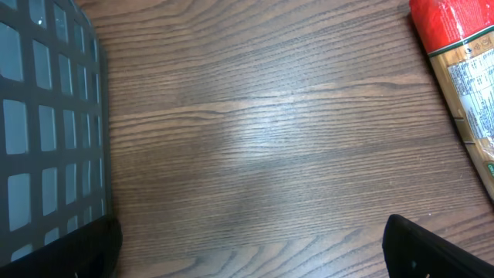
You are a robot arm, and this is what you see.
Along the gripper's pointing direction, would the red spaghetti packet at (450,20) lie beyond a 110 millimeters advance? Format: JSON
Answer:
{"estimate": true}
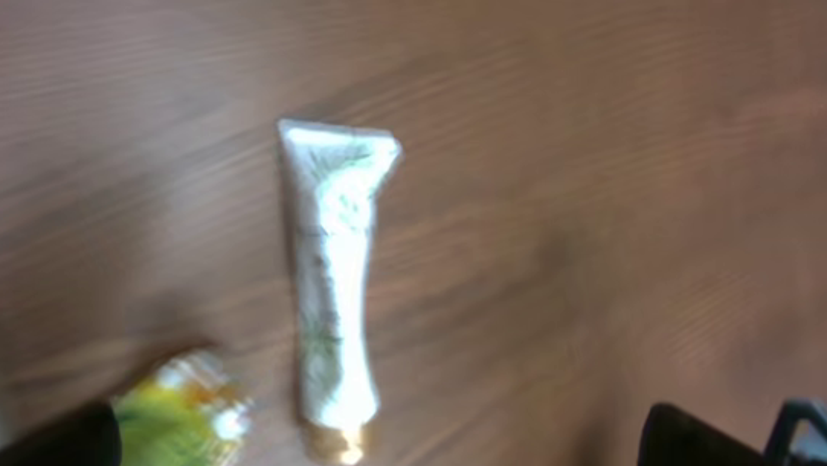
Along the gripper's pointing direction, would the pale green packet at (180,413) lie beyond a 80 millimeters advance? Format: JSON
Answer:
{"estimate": true}
